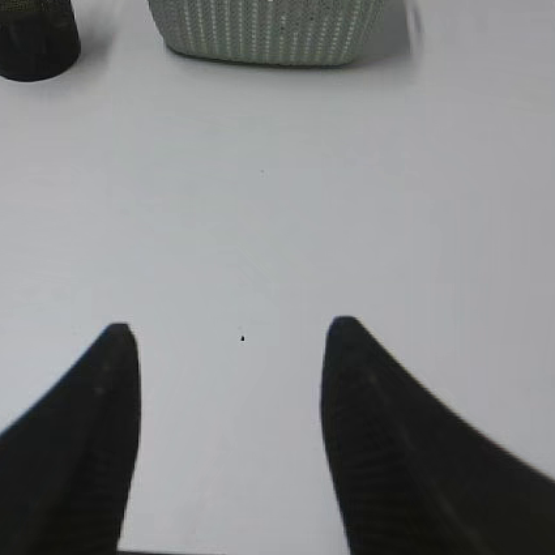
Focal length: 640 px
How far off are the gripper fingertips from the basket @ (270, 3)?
409 mm.
